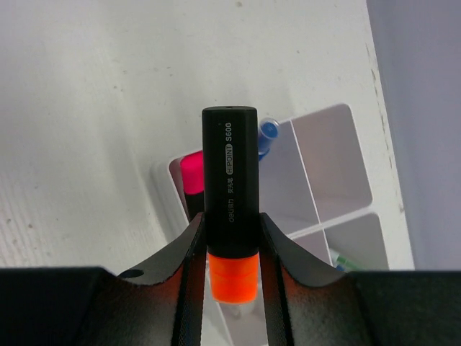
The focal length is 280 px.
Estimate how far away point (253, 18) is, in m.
0.34
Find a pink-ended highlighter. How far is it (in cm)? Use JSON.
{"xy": [191, 176], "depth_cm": 23.4}
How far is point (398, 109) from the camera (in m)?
0.48
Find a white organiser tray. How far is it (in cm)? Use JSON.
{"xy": [328, 155], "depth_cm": 26.7}
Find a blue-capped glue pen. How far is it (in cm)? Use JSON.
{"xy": [268, 133], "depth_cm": 20.0}
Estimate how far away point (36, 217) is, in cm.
24.0
